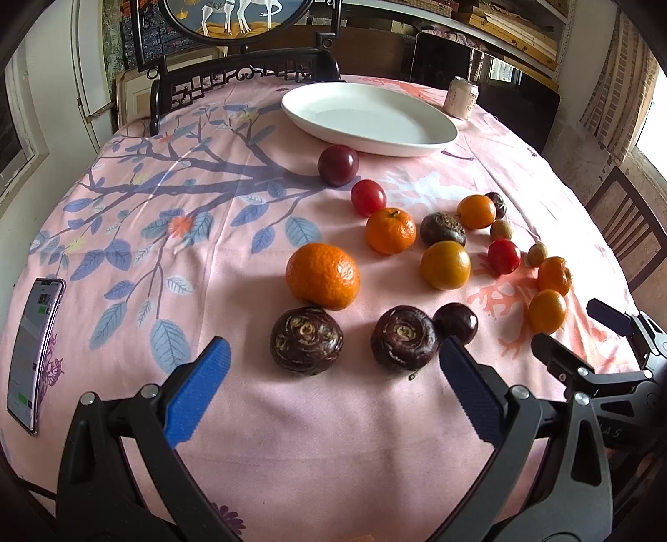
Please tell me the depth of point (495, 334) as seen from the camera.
16.2 centimetres
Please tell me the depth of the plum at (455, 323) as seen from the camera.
14.3 centimetres
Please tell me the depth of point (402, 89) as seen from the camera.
52.6 centimetres
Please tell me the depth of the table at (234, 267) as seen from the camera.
17.6 centimetres
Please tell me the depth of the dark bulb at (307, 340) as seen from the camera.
13.1 centimetres
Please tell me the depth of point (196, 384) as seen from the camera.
7.5 centimetres
